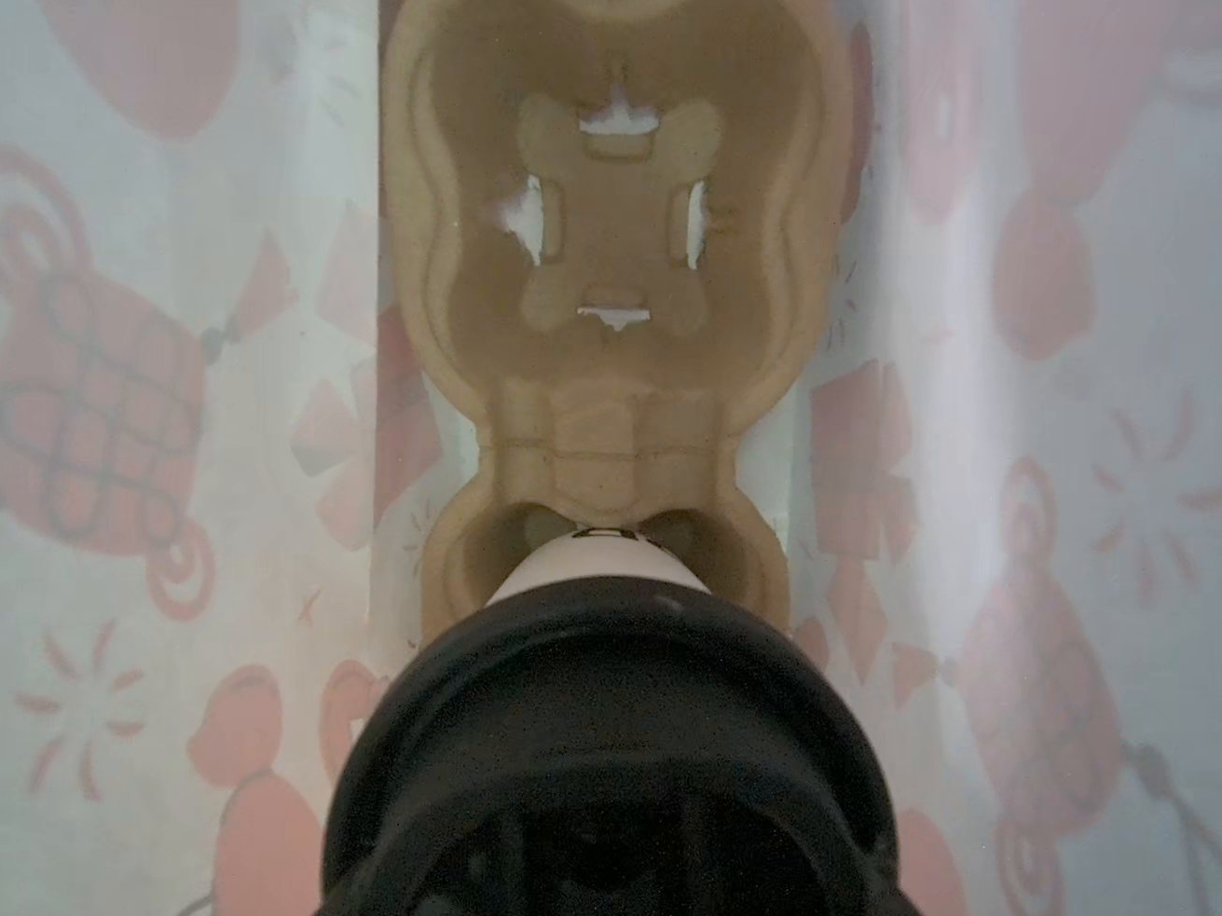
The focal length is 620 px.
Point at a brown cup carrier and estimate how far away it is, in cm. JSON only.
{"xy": [618, 337], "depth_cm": 17.2}
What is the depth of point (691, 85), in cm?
14.6
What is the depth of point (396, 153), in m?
0.133
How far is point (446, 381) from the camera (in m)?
0.154
